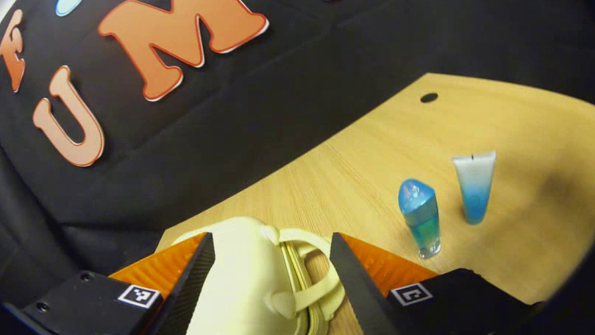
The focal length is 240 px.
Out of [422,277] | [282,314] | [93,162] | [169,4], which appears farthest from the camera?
[93,162]

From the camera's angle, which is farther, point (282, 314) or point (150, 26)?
point (150, 26)

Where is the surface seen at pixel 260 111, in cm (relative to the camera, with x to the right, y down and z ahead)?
(-9.3, -16.2, 58.0)

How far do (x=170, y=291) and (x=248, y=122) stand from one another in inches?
21.79

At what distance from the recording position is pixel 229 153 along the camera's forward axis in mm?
621

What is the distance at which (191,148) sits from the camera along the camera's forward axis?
582 mm

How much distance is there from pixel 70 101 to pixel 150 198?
424mm

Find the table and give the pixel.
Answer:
[506, 116]

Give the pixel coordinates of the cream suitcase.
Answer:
(241, 300)

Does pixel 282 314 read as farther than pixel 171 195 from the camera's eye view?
No

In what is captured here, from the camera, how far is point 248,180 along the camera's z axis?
68.3 cm

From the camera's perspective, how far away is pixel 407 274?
0.302ft

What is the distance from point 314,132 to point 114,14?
0.674 metres

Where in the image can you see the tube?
(476, 186)

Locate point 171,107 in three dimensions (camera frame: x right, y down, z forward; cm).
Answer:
(-31.5, -16.3, 51.1)

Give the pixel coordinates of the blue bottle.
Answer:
(421, 218)

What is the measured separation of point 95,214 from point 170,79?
653mm

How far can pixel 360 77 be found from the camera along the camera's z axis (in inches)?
23.03

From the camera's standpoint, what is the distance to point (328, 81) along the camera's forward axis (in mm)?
576

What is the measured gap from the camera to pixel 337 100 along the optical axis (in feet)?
2.021

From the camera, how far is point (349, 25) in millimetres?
497
